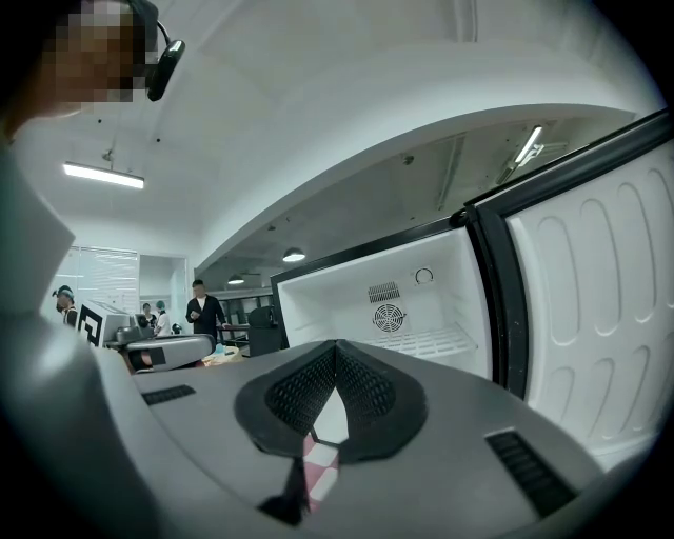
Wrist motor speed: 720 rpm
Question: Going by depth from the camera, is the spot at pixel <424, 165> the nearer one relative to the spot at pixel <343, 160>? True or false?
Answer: false

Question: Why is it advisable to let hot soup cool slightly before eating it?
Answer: Letting it cool slightly helps to prevent burns to the mouth and tongue.

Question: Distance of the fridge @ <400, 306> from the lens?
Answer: 426 millimetres

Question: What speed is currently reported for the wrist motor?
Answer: The reported wrist motor speed is 720 rpm.

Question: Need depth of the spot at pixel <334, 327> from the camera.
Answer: 493 millimetres

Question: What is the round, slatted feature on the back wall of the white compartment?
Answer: It appears to be a fan vent.

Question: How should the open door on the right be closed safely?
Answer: It should be pushed gently and steadily after checking that nothing, including the gripper, is in its path.

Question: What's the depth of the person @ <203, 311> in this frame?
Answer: 2043 millimetres

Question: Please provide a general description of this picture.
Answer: A wide-angle view from a gripper shows an open, white-lined refrigerator in a bright indoor workspace, with several people in the background.

